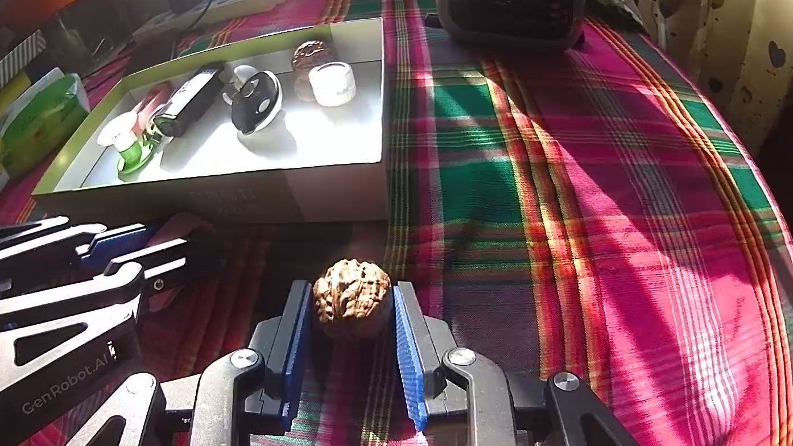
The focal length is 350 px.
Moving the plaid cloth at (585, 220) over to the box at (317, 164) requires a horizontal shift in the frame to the left.
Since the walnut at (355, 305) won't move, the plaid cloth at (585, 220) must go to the left in the image to meet it.
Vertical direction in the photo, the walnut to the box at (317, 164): up.
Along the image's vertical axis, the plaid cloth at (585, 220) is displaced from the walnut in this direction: up.
